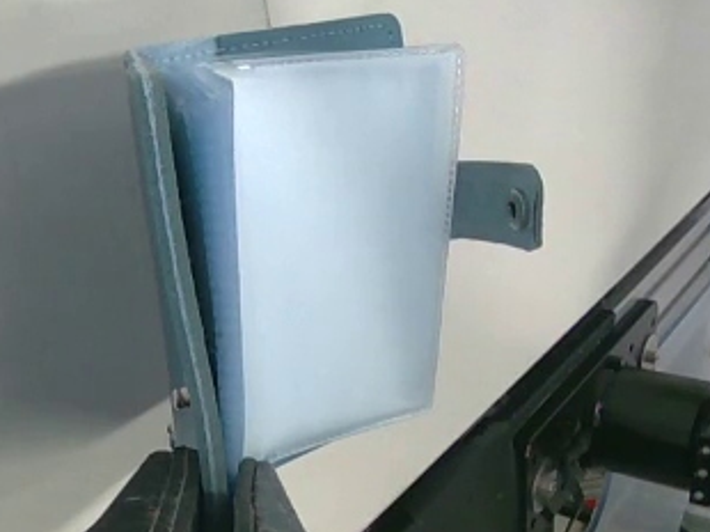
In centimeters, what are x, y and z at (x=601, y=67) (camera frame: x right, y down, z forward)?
(11.8, -9.5, 46.7)

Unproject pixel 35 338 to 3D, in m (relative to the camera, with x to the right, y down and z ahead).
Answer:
(-0.073, 0.016, 0.197)

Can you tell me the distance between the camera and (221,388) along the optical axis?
0.12 m

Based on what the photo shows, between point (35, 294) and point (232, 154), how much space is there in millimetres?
98

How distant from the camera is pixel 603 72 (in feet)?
1.54

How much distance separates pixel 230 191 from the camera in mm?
120

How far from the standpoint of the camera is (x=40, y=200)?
19.4cm

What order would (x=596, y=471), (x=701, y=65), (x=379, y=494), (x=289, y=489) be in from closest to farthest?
1. (x=289, y=489)
2. (x=379, y=494)
3. (x=596, y=471)
4. (x=701, y=65)

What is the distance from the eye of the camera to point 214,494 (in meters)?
0.12

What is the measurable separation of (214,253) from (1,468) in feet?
0.34

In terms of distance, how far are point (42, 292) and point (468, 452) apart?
0.838 feet

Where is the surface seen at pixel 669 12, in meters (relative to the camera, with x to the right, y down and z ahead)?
(0.173, -0.139, 0.540)

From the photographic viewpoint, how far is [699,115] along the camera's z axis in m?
0.63

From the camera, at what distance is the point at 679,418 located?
19.27 inches

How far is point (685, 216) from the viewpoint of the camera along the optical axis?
666mm

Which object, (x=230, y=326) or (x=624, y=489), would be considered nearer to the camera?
(x=230, y=326)

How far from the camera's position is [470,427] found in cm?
41.4

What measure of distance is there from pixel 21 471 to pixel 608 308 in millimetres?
412

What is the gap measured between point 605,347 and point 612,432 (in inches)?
1.95

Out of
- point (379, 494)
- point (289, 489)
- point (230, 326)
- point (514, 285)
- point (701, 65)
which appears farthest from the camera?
point (701, 65)

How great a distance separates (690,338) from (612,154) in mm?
264

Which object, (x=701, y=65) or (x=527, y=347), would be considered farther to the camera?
(x=701, y=65)

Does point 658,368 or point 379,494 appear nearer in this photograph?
point 379,494
